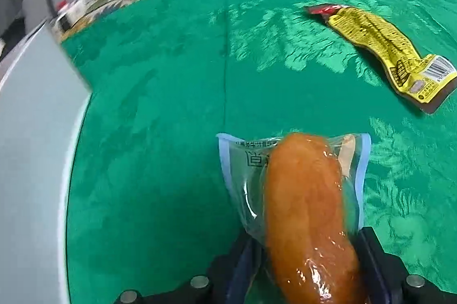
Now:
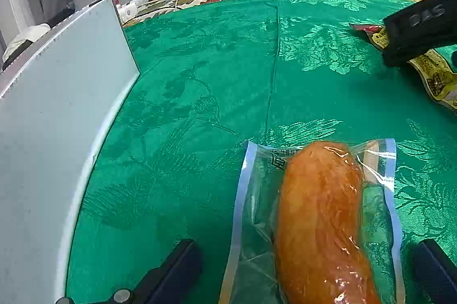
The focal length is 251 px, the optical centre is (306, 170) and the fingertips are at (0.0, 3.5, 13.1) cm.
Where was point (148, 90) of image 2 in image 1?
[103, 111]
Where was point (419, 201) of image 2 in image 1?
[385, 212]
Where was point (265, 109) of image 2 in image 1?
[221, 126]
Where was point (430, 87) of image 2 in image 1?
[393, 77]
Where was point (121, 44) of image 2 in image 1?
[67, 70]
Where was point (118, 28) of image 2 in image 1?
[61, 55]
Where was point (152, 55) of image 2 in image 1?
[102, 68]
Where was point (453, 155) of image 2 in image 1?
[420, 155]
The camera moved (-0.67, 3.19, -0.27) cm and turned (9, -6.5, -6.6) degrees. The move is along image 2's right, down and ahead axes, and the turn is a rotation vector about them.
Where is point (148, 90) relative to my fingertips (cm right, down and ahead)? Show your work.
Same point in image 1: (103, 111)
Lens distortion: too large to triangulate
Depth ≈ 18.9 cm
Right of the camera ≈ -14.6 cm
Down from the camera ≈ -7.4 cm
From the fingertips = (right, down, depth) − fingertips = (-14.6, -7.4, 18.9) − (0.0, 3.5, 13.1) = (-14.6, -10.9, 5.8) cm
Between the fingers? no
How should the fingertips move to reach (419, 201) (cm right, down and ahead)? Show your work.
Same point in image 1: (385, 212)
Lens distortion: significant, but it mostly cancels in the depth
Corrected for the turn = (385, 212) rotated by (-9, 6.5, 6.6) degrees = (414, 268)
Parallax in y = 268 − 201 = 67 px
Pixels from centre = 268 − 170 = 98 px
Depth = (focal length × move down − pixels from centre × move ahead) / parallax = (251 × 3.19 − 98 × (-0.27)) / 67 = (800.69 − (-26.46)) / 67 = 827.15 / 67 = 12.3 cm
Right of the camera ≈ 6.1 cm
Down from the camera ≈ 1.7 cm
From the fingertips = (right, down, depth) − fingertips = (6.1, 1.7, 12.3) − (0.0, 3.5, 13.1) = (6.1, -1.8, -0.8) cm
Between the fingers? no
